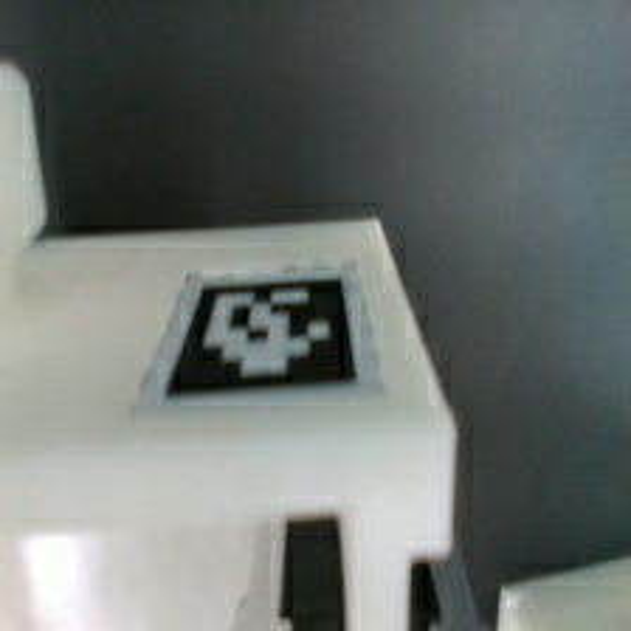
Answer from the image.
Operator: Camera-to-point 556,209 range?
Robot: 13.9 cm
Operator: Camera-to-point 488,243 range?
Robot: 13.7 cm
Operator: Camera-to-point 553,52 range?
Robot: 12.9 cm
